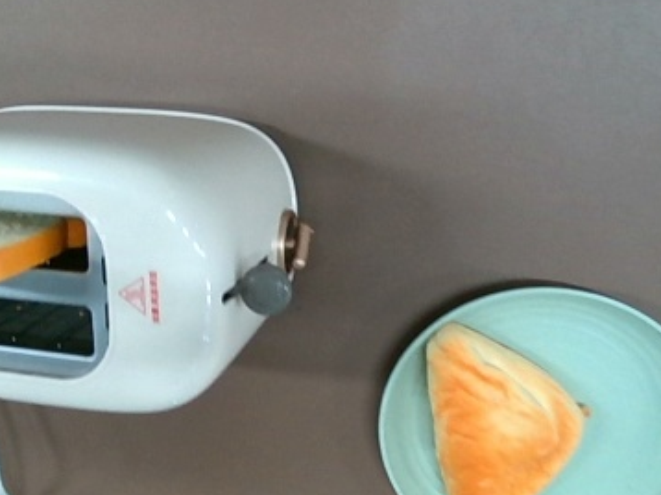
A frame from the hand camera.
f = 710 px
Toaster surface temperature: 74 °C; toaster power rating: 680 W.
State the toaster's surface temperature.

74 °C

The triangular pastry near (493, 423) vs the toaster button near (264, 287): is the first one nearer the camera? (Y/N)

N

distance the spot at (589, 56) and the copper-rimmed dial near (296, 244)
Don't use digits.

nineteen centimetres

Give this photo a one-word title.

Breakfast

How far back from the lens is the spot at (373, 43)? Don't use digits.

forty-three centimetres

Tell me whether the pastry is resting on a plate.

Yes, it is.

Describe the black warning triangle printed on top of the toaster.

The warning triangle on the toaster is red, not black.

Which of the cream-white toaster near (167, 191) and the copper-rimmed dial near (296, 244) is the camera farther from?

the copper-rimmed dial

